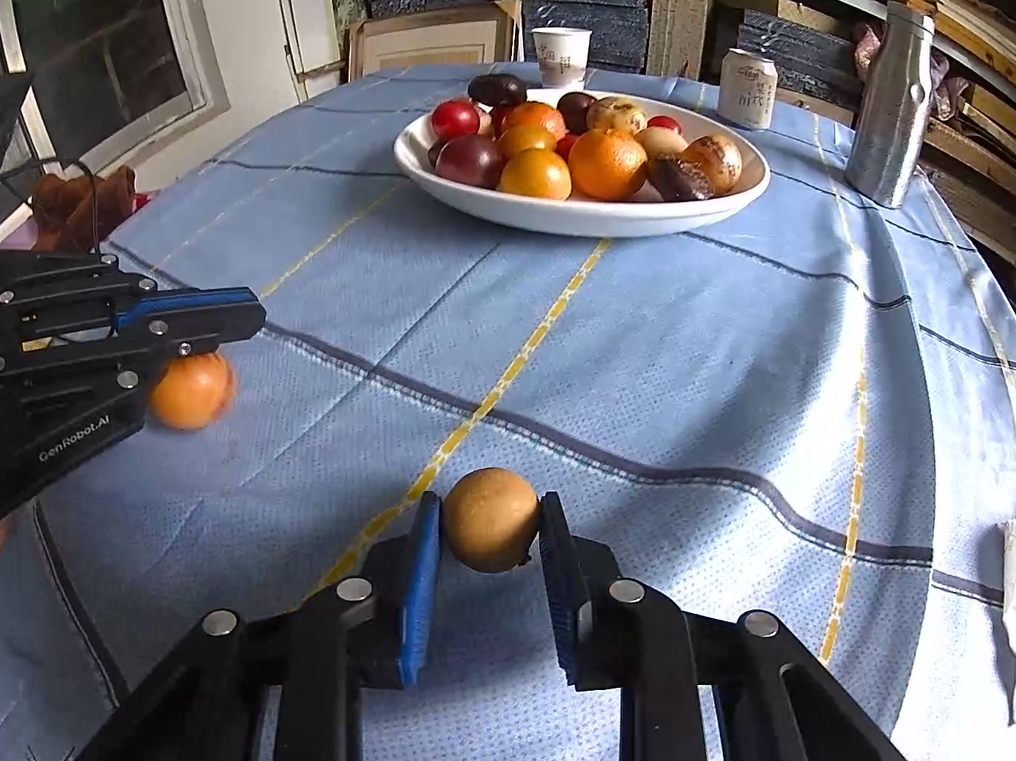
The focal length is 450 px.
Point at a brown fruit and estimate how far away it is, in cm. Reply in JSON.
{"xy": [491, 508], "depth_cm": 11.2}
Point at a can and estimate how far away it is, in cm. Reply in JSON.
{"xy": [747, 76], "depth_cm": 33.4}
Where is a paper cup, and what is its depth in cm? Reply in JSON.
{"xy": [560, 50], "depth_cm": 41.8}
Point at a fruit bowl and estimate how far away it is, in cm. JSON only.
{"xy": [645, 215], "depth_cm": 18.8}
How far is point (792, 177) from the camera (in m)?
0.301
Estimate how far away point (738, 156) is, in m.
0.223
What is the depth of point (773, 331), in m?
0.185
